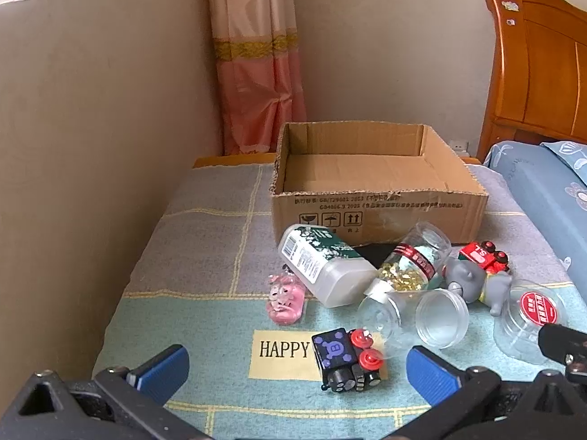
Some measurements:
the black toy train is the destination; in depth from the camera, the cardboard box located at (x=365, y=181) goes closer
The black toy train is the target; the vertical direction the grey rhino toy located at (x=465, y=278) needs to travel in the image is down.
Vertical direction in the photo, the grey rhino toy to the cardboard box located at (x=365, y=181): up.
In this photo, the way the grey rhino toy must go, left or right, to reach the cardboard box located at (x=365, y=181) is left.
